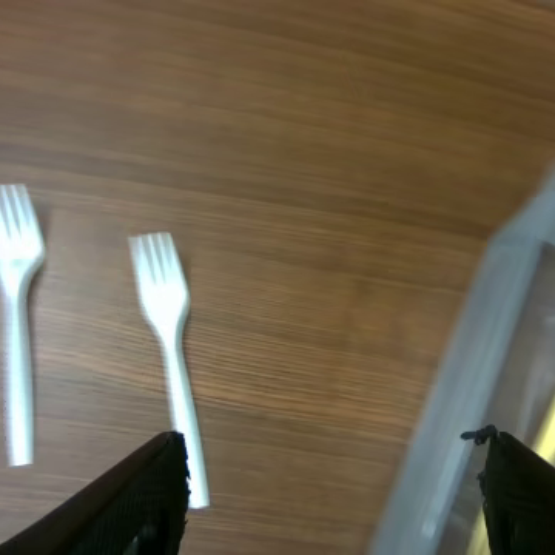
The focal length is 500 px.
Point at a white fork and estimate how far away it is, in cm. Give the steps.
Position in the image: (16, 239)
Edges: (9, 186), (33, 425)
Apparent span = sqrt((33 - 9)**2 + (425 - 186)**2) = 240 px
Actual span ~ 15.5 cm
Distance from the camera = focal length * actual span / apparent span = 500 * 15.5 / 240 = 32.3 cm
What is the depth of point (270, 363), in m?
0.326
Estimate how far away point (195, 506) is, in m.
0.297
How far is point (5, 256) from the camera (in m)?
0.314
